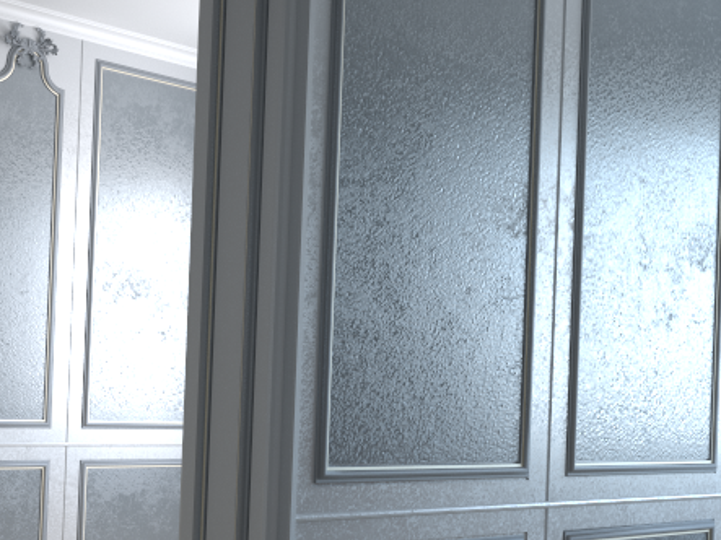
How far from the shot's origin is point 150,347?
24.9ft

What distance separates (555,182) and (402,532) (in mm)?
1134

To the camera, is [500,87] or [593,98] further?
[593,98]

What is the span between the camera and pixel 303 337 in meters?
3.37

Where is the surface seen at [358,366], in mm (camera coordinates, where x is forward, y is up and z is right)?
(3500, -235, -3)

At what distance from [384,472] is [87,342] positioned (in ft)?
13.3

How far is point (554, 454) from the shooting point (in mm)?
4054

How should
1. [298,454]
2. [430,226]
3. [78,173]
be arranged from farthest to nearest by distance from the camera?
[78,173] → [430,226] → [298,454]

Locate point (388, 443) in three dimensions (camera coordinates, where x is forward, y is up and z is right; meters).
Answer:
(3.57, -0.43, 0.07)

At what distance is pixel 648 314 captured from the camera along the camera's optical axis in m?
4.42

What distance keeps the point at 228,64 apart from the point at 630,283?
1.50 meters

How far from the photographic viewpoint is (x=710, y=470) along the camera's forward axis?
4662 millimetres

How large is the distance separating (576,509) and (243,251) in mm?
1360

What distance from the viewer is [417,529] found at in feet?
11.9

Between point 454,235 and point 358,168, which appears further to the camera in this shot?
point 454,235

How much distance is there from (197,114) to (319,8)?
0.40 m

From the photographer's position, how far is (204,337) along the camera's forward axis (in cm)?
348

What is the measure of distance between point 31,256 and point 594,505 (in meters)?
3.78

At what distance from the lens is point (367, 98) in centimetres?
355

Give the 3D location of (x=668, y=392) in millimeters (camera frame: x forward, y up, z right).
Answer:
(4497, -387, 974)

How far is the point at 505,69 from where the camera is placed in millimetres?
3943

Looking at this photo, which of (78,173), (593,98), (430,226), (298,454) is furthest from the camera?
(78,173)
